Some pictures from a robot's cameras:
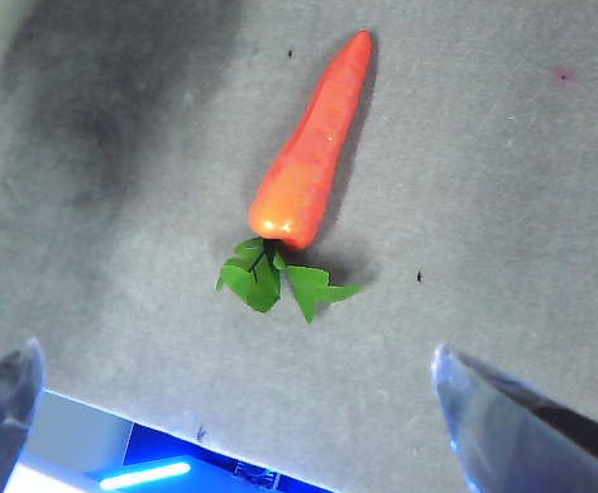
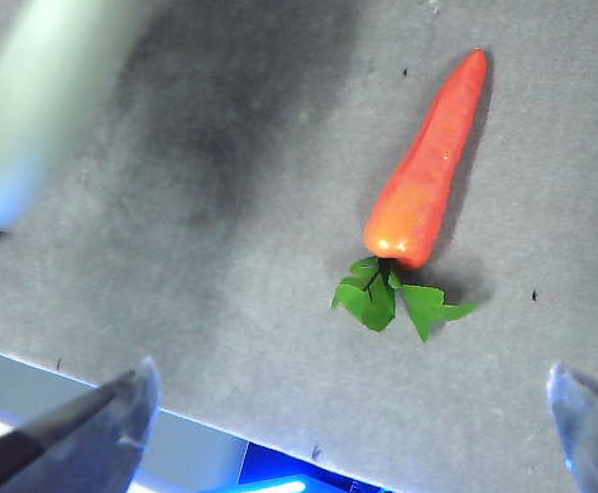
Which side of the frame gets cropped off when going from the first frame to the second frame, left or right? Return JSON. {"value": "right"}
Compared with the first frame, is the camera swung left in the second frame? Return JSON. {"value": "yes"}
